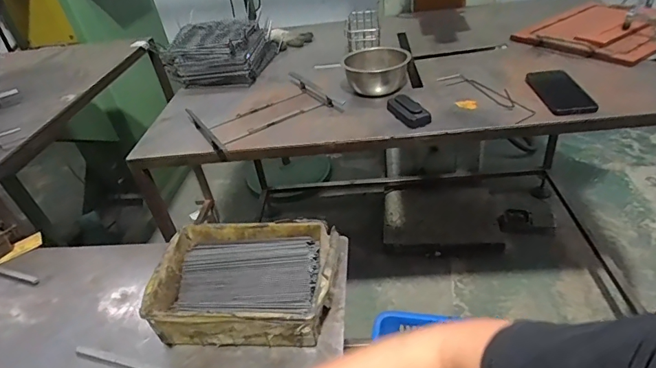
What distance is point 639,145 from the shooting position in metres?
1.887

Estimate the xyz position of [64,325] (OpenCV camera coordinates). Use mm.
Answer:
(-402, 215, 647)

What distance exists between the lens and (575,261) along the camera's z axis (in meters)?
1.431

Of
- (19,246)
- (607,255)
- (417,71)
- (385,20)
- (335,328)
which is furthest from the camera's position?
(607,255)

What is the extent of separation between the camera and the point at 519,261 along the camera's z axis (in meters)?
1.506

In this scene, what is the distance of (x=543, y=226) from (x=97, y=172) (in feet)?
6.382

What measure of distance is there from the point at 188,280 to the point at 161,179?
1.322m

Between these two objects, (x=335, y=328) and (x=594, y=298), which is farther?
(x=594, y=298)

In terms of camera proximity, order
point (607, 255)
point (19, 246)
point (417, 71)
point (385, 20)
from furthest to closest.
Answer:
point (607, 255)
point (385, 20)
point (417, 71)
point (19, 246)

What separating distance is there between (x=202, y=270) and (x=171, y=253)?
0.174 feet

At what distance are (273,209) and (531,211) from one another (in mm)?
1050

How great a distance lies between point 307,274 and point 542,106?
0.540 meters

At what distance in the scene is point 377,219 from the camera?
5.642 ft

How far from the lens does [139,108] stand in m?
1.831

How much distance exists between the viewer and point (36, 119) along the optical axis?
3.003ft

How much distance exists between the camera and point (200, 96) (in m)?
1.041

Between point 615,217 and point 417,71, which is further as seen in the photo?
point 615,217

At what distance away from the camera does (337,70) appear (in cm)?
95.8

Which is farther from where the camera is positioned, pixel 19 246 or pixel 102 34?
pixel 102 34

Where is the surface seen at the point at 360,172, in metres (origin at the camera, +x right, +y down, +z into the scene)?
(0.156, -0.054, 2.021)

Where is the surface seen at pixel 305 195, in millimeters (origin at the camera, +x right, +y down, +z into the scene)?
(-96, 49, 1817)

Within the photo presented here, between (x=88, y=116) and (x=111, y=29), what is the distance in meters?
0.363

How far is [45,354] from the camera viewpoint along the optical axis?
23.70 inches
